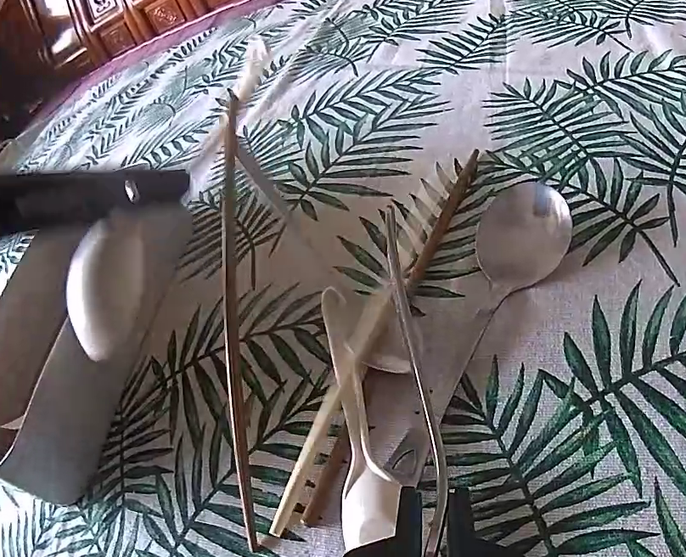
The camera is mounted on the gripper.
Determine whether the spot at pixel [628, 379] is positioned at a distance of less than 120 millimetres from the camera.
no
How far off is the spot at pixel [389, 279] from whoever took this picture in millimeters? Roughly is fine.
The estimated depth of the spot at pixel [389, 279] from the camera is 240 millimetres.
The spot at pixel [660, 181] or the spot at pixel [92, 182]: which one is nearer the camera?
For the spot at pixel [660, 181] versus the spot at pixel [92, 182], closer to the camera is the spot at pixel [92, 182].
